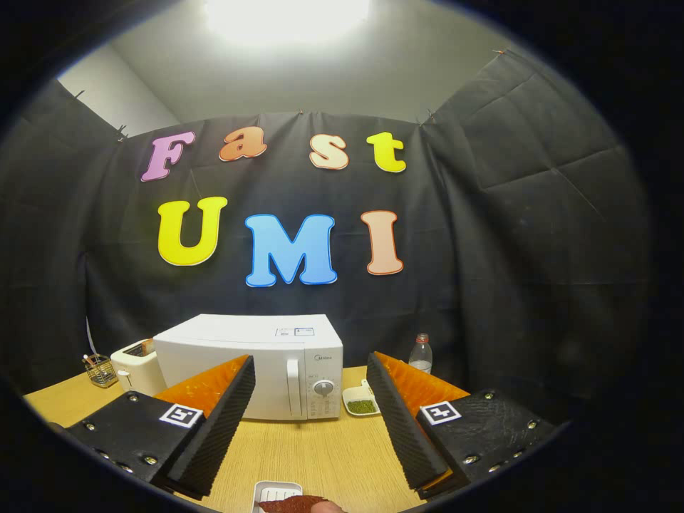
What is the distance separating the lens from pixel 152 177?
0.766 metres

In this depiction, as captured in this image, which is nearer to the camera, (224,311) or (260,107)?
(224,311)

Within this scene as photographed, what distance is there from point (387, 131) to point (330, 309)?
97.9 cm

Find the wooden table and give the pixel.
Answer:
(313, 449)

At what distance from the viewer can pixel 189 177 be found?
0.810m

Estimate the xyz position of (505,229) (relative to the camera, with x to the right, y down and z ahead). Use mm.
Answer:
(524, -104, 606)

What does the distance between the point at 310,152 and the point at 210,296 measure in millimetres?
799

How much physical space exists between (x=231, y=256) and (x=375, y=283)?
0.552m

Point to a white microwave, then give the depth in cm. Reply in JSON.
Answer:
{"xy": [273, 378], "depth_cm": 36.3}

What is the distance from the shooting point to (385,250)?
0.898m

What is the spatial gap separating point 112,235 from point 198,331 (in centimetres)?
80.1

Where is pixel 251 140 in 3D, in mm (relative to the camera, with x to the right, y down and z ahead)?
(-393, -622, 896)

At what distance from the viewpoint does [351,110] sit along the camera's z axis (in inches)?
47.95

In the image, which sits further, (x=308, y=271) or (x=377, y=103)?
(x=377, y=103)

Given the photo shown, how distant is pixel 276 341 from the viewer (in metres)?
0.394

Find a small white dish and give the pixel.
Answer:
(275,491)

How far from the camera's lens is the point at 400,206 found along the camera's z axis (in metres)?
0.929

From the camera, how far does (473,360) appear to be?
0.656 metres

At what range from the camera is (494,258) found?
2.146 feet

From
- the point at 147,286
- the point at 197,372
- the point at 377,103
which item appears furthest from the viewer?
the point at 377,103

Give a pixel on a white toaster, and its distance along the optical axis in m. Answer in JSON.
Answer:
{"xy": [136, 365], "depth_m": 0.315}

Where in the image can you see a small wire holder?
[100,370]

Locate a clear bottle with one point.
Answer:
(421, 355)
